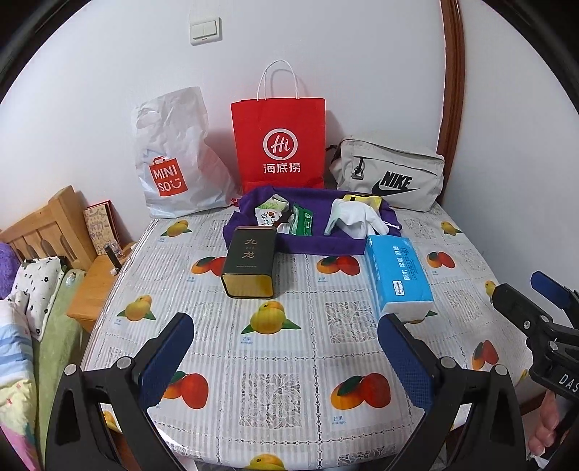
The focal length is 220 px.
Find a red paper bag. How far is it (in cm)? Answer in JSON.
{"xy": [280, 144], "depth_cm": 50.5}
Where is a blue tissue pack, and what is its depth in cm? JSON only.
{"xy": [396, 277], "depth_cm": 31.2}
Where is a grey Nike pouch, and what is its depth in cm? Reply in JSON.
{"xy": [391, 174], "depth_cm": 52.6}
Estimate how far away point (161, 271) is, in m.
0.409
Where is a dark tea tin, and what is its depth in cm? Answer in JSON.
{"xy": [249, 266], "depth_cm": 33.3}
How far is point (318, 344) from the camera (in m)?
0.299
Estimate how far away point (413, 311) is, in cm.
29.4
